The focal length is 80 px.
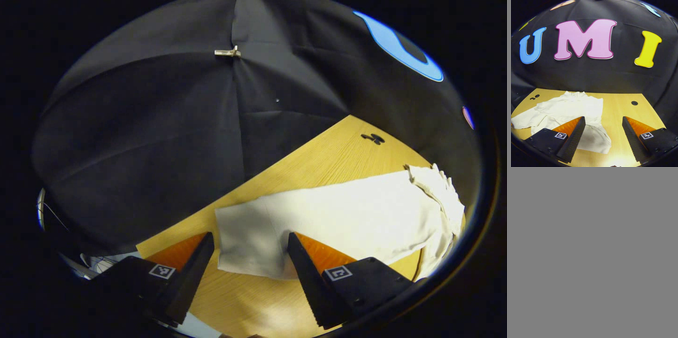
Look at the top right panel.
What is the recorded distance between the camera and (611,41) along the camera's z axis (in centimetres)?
36.0

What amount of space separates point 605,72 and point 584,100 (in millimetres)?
265

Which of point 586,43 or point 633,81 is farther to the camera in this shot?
point 633,81

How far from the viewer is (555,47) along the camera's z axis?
0.360 m

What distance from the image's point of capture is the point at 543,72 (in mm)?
479

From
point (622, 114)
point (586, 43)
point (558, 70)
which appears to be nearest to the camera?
point (586, 43)

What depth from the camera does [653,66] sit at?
420 mm

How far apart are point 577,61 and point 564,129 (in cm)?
42.0

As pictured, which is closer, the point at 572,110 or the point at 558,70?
the point at 572,110

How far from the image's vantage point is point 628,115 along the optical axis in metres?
0.384

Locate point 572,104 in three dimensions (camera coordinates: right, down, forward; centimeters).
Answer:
(-15.2, 15.8, 46.8)

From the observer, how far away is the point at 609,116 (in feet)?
1.268

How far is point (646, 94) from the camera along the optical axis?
22.76 inches

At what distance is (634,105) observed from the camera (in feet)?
1.538

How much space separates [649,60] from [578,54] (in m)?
0.481

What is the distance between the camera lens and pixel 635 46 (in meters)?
0.364

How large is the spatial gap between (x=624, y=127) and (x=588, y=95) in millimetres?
491

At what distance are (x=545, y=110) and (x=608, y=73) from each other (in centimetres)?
51.0

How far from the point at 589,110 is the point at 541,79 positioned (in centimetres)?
50.7

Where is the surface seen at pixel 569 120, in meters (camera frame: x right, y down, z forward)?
(-0.142, 0.222, 0.339)

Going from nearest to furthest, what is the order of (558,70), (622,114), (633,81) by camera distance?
(622,114)
(558,70)
(633,81)

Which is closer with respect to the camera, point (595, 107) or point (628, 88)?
point (595, 107)

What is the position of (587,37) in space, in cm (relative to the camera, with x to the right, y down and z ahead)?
(-4.9, -28.9, 33.9)
